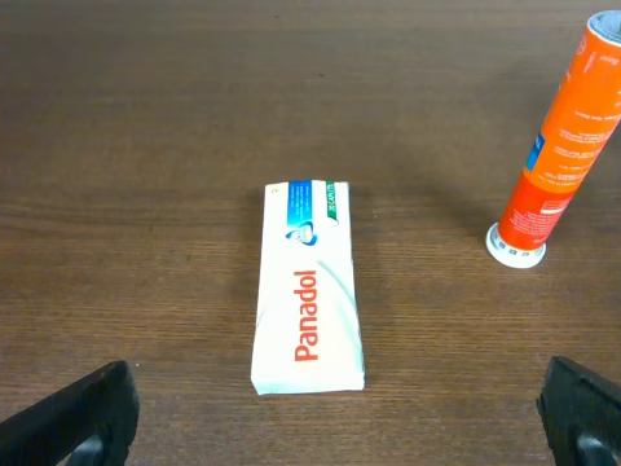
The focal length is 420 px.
Question: What's the z-distance of the surface at (62, 202) from the camera? In m, please.
Answer: 0.306 metres.

Question: Compute the depth of the surface at (446, 184) in camera coordinates. In m, please.
Answer: 0.289 metres.

Question: What's the distance to the surface at (608, 256) from the camera position? In m, please.
Answer: 0.242 metres.

Question: camera distance: the surface at (397, 35) less than the surface at (617, 67)?
Answer: No.

Question: What's the camera's distance to the surface at (149, 20)? In m, please.
Answer: 0.476 metres.

